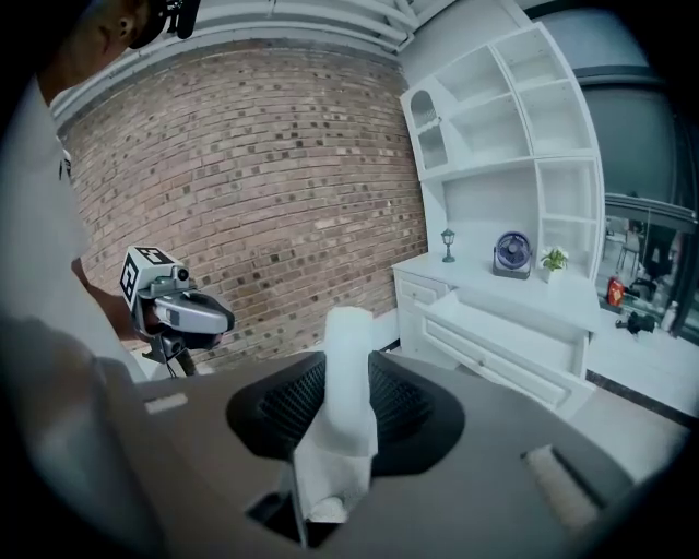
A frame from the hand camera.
- nearest to cam (the cloth located at <353, 326>|the spot at <276, 198>): cloth located at <353, 326>
- the spot at <465, 209> → the cloth located at <353, 326> length (m): 1.34
- 3D distance between the spot at <354, 295> and the spot at <269, 166> (m): 0.92
- how much farther the spot at <369, 213> is than the spot at <269, 166> (m): 0.32
- the spot at <348, 403> distance from lens (m): 0.10
- further back: the spot at <354, 295> or the spot at <238, 238>: spot at <354, 295>
- measured distance the spot at <369, 213> to the spot at <348, 403> (m): 1.06
- the spot at <238, 238> to the spot at <276, 198> straight line (m): 0.29
